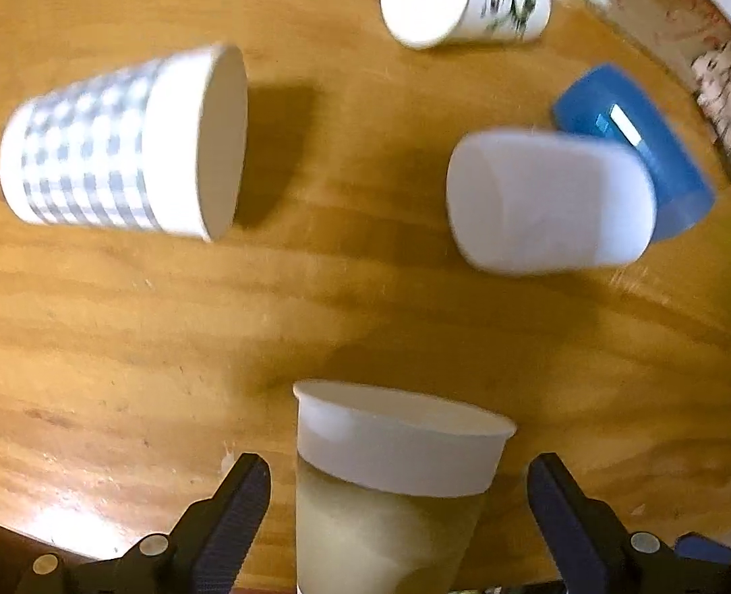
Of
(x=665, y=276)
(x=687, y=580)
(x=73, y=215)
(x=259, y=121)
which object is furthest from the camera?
(x=665, y=276)

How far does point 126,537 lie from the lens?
12.4cm

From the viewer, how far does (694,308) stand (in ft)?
0.769

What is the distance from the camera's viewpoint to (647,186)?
15.6cm

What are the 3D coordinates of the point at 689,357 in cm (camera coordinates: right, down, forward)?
(22.7, 3.5, 22.3)

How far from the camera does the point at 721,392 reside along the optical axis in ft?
0.758

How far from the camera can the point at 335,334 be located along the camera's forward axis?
16.3 cm

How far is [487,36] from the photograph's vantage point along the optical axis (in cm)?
19.5

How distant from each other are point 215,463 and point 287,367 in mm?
47

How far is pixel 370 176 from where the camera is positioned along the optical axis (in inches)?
7.17

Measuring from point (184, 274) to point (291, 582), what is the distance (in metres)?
0.132

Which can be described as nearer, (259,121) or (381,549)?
(381,549)

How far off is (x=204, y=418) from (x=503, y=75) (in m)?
0.248

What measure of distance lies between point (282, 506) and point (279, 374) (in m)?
0.052

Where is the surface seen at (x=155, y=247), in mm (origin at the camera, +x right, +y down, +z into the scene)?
(-85, -22, 152)

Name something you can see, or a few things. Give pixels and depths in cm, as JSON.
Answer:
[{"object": "wooden table", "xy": [57, 319], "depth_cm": 13.5}, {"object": "brown sleeve", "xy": [388, 508], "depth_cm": 9.3}]

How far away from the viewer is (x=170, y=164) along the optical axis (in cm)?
10.1

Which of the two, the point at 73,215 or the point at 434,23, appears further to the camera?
the point at 434,23
